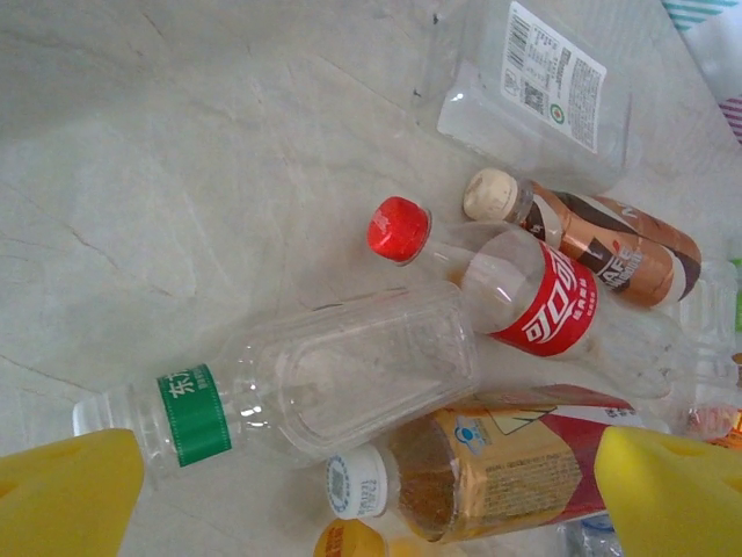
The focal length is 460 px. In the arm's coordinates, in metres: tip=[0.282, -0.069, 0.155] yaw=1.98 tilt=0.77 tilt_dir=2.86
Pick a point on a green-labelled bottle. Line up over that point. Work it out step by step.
Green-labelled bottle: pixel (314, 389)
Going straight down, the gripper lands at: (243, 399)
Gap right in the image ≈ 0.025 m
Gap up in the image ≈ 0.002 m
Image right, in the arm's axes = (cos(yaw), sin(yaw)) = (cos(1.98), sin(1.98)) = (-0.398, 0.917)
Image up, in the arm's axes = (-sin(yaw), cos(yaw)) = (-0.917, -0.398)
Move = gap right × image right + gap up × image up = 0.025 × (-0.398, 0.917) + 0.002 × (-0.917, -0.398) = (-0.012, 0.022) m
Target = tip + move = (0.282, -0.069) + (-0.012, 0.022) = (0.270, -0.047) m
Length of the move = √((-0.012)² + 0.022²) = 0.025 m
Lined up before the move (within 0.02 m)? 0.025 ≥ 0.02, so no
